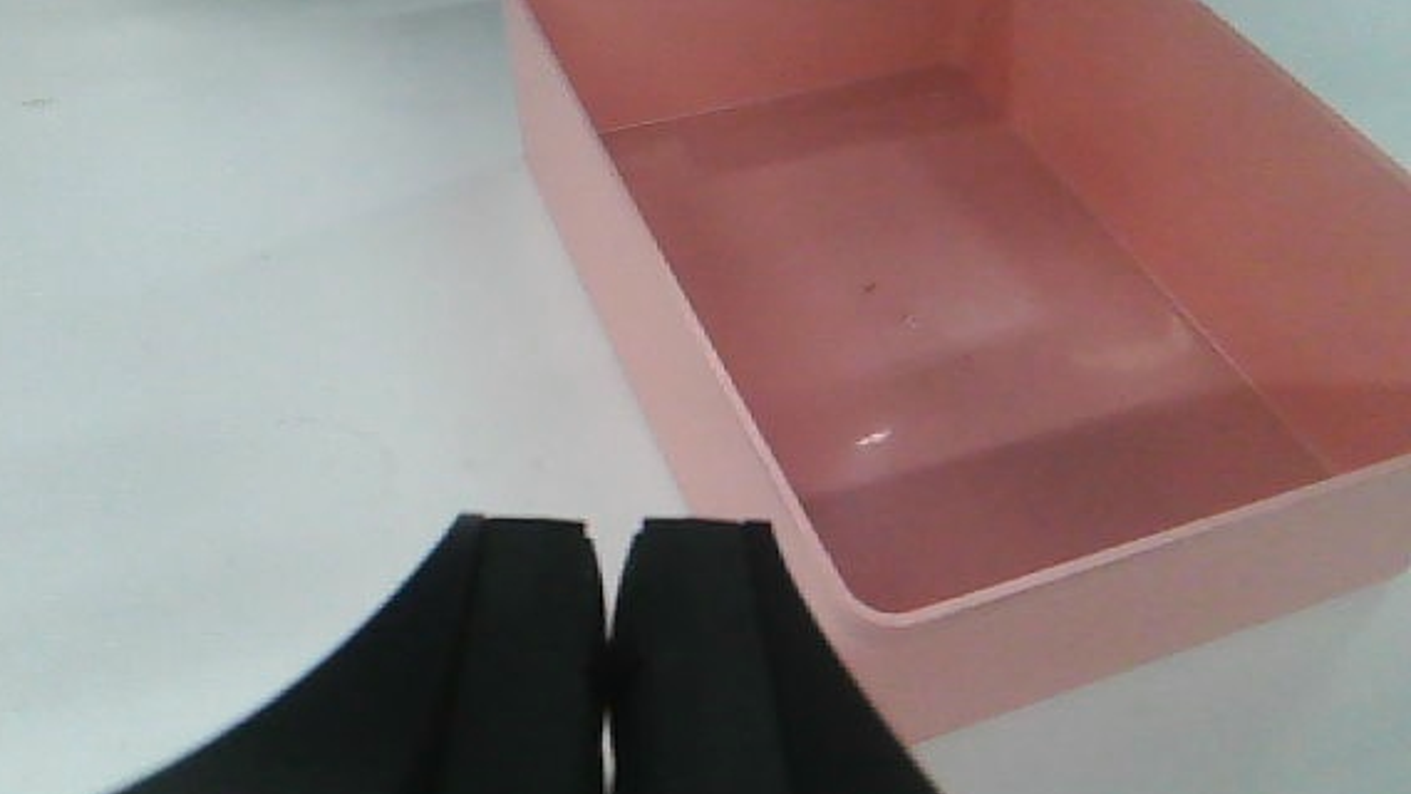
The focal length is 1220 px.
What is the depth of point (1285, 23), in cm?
60.0
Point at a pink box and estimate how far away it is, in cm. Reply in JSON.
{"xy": [995, 284], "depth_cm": 46.7}
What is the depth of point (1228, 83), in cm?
41.8
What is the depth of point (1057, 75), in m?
0.495
